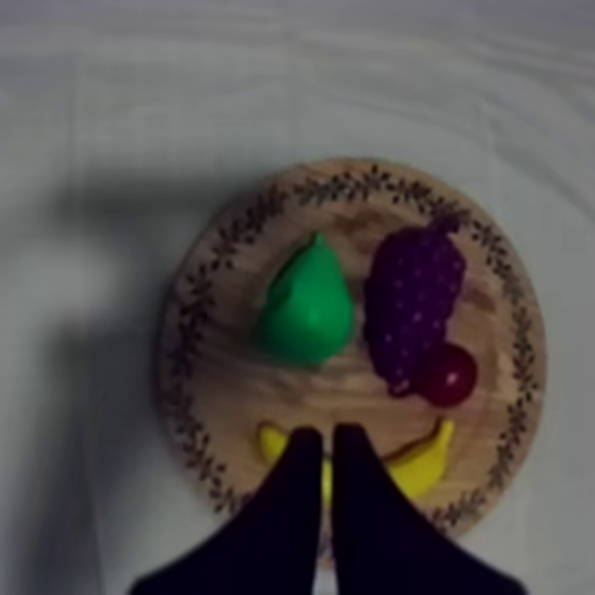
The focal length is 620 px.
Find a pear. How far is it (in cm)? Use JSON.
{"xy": [306, 312], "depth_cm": 38.6}
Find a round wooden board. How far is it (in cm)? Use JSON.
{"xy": [353, 198], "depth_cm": 45.4}
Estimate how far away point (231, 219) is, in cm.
42.1
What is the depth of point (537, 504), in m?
0.495
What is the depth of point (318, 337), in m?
0.388
